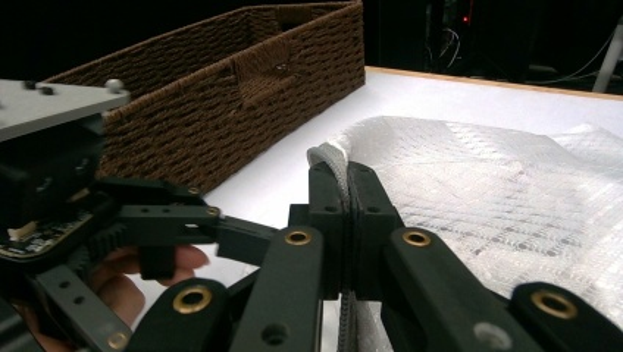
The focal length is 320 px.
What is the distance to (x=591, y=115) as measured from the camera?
1.085ft

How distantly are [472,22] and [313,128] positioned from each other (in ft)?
5.511

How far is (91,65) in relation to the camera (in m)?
0.444

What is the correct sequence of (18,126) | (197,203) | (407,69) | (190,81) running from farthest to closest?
(407,69) > (190,81) > (197,203) > (18,126)

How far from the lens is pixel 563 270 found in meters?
0.197

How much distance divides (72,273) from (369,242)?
11.7cm

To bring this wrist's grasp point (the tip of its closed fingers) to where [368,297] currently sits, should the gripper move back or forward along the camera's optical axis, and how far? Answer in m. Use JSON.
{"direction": "back", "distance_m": 0.029}

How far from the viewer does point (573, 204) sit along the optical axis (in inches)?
8.50

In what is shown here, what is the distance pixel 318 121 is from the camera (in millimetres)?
432

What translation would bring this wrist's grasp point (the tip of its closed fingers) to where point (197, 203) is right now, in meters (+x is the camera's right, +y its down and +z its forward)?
(-0.074, 0.009, 0.070)

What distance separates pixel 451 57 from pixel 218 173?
69.43 inches

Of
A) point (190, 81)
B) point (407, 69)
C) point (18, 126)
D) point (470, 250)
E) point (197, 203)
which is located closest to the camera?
point (18, 126)

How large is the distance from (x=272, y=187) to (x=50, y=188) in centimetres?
21.5

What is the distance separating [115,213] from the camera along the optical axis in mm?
157

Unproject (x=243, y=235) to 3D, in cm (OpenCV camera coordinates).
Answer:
(-3.5, 3.1, 16.4)

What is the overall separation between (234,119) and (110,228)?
210 millimetres

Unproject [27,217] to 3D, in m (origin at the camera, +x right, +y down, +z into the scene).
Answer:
(-0.115, 0.017, 0.129)

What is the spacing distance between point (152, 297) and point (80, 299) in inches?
6.27

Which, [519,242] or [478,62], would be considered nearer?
[519,242]

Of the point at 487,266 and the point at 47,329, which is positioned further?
the point at 487,266

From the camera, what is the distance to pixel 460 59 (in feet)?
5.650

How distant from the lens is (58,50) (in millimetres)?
638

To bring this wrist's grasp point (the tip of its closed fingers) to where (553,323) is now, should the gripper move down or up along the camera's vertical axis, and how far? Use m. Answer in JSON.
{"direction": "down", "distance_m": 0.017}

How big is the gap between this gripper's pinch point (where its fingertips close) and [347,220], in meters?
0.024

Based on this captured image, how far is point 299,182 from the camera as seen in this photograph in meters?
0.336

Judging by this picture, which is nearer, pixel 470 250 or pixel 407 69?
pixel 470 250

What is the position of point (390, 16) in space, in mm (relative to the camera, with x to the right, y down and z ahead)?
(349, -702, 1402)
